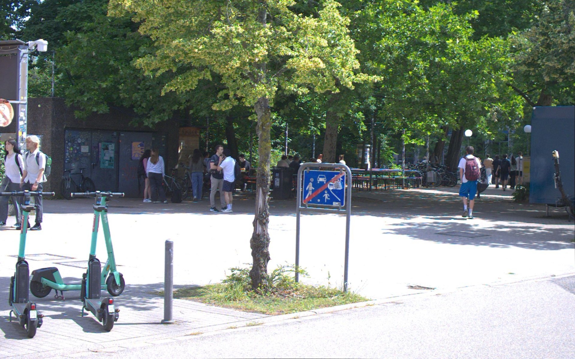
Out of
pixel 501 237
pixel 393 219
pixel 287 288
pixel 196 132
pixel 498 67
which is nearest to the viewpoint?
pixel 287 288

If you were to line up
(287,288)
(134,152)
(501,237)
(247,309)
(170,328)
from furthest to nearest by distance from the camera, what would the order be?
(134,152)
(501,237)
(287,288)
(247,309)
(170,328)

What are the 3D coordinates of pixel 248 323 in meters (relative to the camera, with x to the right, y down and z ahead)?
(-0.37, 1.47, 10.28)

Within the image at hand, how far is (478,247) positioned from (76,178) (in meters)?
16.2

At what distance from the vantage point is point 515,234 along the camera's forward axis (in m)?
22.8

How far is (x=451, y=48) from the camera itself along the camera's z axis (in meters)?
28.3

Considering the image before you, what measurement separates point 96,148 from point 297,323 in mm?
23799

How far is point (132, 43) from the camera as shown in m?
31.4

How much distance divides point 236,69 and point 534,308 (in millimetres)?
4572

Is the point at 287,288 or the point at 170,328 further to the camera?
the point at 287,288

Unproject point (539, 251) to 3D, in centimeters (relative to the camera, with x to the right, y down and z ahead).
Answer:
(492, 146, 1990)

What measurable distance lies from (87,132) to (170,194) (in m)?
3.76

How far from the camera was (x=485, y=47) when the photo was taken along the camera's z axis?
27070mm

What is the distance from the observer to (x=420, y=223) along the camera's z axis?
24.6 meters

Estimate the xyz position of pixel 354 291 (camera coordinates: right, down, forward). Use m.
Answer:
(0.82, 1.37, 12.19)

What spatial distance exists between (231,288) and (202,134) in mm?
25470

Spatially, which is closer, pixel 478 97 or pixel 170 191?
pixel 478 97

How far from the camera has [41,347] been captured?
28.6ft

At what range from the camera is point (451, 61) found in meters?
27.0

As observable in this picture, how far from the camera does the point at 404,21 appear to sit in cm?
2696

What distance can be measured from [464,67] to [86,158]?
13000 mm

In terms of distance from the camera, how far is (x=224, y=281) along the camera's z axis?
13265mm

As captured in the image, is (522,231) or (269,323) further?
(522,231)
